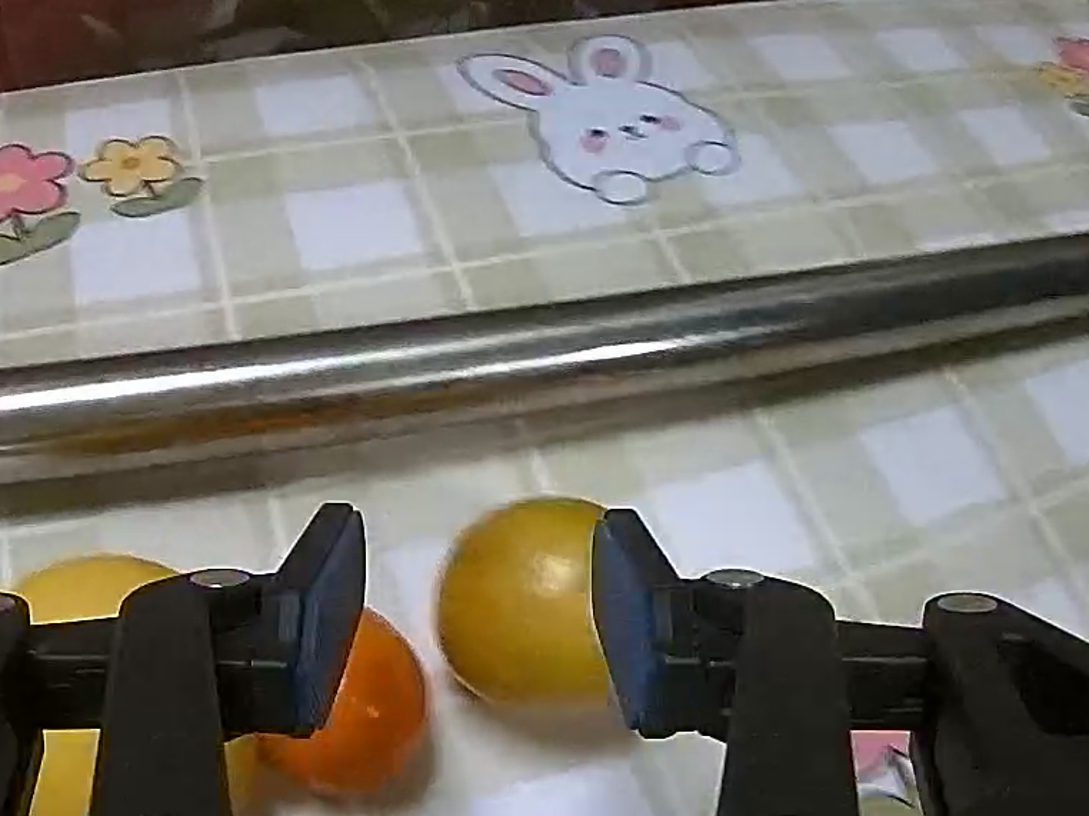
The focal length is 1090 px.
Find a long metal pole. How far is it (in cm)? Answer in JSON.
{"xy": [378, 379], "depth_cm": 24.2}
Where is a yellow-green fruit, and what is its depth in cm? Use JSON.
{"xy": [512, 592], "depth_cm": 19.3}
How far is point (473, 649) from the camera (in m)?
0.195
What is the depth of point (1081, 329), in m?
0.312
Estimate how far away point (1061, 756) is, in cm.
6.6
